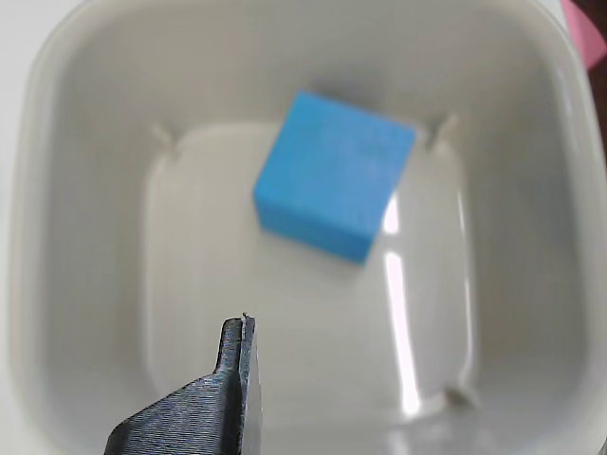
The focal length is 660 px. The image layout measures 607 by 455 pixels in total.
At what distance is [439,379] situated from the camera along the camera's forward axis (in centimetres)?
25.8

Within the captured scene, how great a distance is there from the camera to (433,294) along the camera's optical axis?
0.267 m

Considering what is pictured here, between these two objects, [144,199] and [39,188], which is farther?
[144,199]

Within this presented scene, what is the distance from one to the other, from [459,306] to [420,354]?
1.02 inches

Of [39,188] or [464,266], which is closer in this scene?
[39,188]

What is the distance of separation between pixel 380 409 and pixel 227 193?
11.0cm

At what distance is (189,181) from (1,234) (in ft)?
0.311

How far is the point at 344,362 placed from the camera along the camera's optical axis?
259 millimetres

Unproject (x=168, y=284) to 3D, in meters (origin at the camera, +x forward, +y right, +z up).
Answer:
(0.266, -0.063, -0.023)

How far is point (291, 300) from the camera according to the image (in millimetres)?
265

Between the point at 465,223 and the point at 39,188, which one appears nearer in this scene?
the point at 39,188

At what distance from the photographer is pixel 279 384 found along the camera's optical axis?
0.256 m

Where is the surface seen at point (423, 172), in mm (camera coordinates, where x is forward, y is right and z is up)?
(279, 44, 25)

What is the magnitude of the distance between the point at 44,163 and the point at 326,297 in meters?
0.126

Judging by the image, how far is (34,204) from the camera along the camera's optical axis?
19.4cm

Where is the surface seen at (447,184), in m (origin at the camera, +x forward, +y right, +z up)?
(0.278, 0.054, 0.020)

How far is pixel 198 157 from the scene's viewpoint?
0.280m

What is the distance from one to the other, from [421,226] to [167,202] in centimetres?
10.8

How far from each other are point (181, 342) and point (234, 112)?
0.101 m

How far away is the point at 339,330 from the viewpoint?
10.33 inches

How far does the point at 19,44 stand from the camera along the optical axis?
294mm
